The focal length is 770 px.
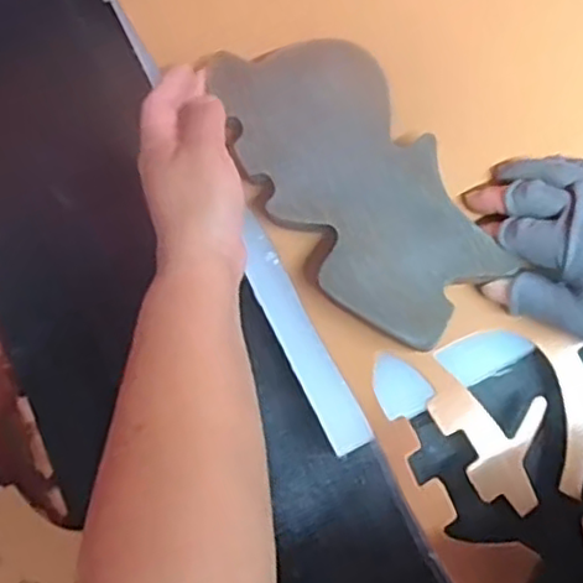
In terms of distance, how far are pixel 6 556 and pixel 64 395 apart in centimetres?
9.4

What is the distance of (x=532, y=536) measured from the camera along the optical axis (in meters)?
0.418

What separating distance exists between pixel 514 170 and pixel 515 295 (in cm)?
8.0

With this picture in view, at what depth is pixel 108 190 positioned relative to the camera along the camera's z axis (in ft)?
1.711

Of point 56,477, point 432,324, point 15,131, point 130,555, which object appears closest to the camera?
point 130,555

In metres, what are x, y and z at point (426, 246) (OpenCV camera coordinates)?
(0.076, -0.025, 0.424)

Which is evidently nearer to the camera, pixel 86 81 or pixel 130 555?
pixel 130 555

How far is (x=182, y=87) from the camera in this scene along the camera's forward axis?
454mm

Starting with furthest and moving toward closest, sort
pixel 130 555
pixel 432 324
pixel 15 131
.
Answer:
pixel 15 131
pixel 432 324
pixel 130 555

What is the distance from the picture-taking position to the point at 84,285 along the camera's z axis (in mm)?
509

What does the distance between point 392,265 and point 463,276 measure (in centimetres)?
4.0

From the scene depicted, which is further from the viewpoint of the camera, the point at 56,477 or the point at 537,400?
the point at 56,477

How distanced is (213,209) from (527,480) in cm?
22.8

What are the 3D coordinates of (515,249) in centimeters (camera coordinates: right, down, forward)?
(12.4, -2.3, 41.3)

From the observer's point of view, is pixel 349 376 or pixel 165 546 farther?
pixel 349 376

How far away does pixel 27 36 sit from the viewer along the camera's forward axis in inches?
21.80

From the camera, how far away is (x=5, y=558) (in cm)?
46.2

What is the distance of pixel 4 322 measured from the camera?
0.516 m

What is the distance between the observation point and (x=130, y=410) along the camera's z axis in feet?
1.158

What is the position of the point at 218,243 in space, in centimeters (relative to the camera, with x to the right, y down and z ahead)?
(-3.6, -2.5, 40.5)

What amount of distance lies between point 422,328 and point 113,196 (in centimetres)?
22.9

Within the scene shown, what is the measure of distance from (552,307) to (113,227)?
0.923 ft

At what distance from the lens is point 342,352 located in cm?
44.7
